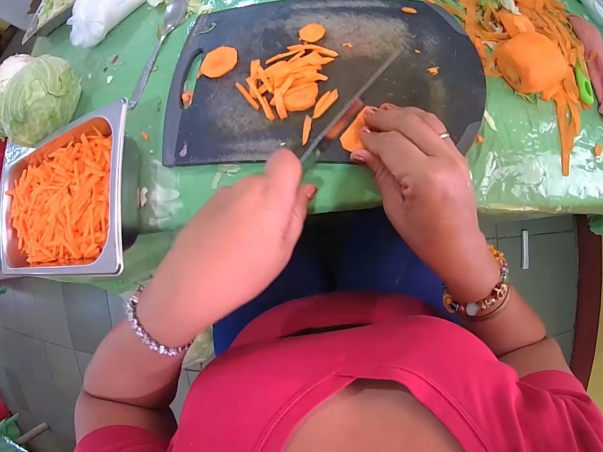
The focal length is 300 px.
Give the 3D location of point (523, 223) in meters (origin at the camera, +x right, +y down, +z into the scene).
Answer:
(0.766, -0.023, 0.831)

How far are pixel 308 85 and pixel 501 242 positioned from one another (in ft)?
3.102

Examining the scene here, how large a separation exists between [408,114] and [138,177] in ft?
0.896

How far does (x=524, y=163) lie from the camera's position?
0.225m

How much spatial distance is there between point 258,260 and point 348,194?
11.3 centimetres

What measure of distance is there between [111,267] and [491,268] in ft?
1.098

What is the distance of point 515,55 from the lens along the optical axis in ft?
0.614

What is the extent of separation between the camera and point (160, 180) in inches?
11.62

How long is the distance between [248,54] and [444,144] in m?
0.212

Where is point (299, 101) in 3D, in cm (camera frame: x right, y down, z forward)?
(-0.3, -11.2, 25.2)

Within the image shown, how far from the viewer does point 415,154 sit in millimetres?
182

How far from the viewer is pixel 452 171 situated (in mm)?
174

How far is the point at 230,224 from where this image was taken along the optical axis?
171 mm

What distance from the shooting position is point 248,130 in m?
0.265

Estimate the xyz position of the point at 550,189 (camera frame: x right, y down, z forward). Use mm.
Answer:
(242, -41, 218)

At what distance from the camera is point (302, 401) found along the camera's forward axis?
0.510 feet

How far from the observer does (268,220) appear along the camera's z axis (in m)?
0.181

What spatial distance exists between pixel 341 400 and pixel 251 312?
220 millimetres
